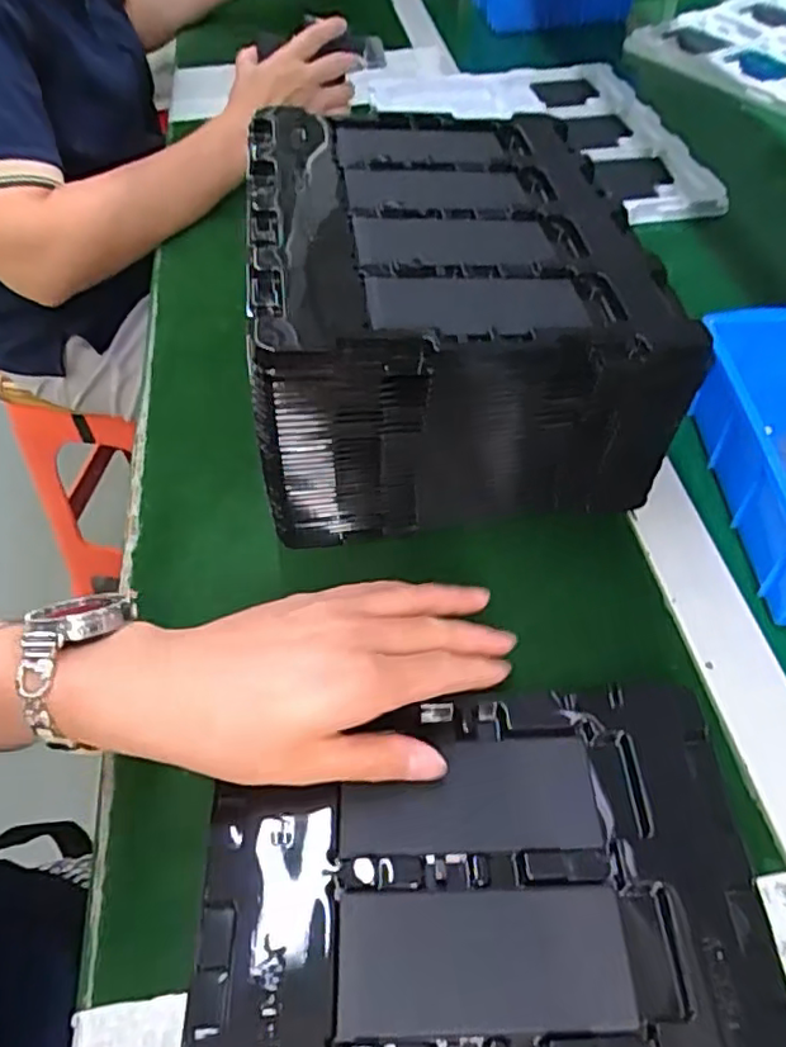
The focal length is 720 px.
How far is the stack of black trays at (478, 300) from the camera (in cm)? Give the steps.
Edges: (248, 338), (712, 338)
Actual size ≈ 29.2 cm
Apparent size = 712 - 248 = 464 px
Distance = focal length × actual size / apparent size = 720 × 29.2 / 464 = 45.3 cm
